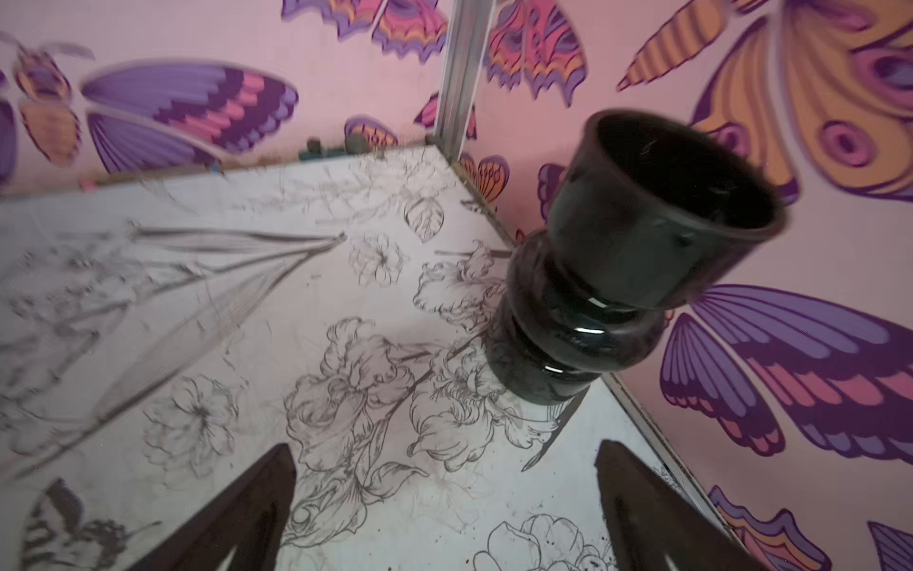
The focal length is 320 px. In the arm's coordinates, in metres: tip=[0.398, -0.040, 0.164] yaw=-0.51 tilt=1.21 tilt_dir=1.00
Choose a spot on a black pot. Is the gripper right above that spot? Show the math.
Black pot: pixel (664, 209)
Spot straight below the gripper: (417, 532)
Error right in the image ≈ 0.076 m
Error up in the image ≈ 0.073 m
Image right, in the arm's axes = (cos(yaw), sin(yaw)) = (cos(-0.51), sin(-0.51)) = (0.873, -0.488)
Image up, in the arm's axes = (-sin(yaw), cos(yaw)) = (0.488, 0.873)
Move = error right * image right + error up * image up = 0.076 * (0.873, -0.488) + 0.073 * (0.488, 0.873) = (0.102, 0.027) m
Target = tip + move = (0.398, -0.040) + (0.102, 0.027) = (0.500, -0.013) m
Distance to move = sqrt(0.102^2 + 0.027^2) = 0.106 m
Lined up (within 0.02 m)? 0.106 >= 0.02, so no
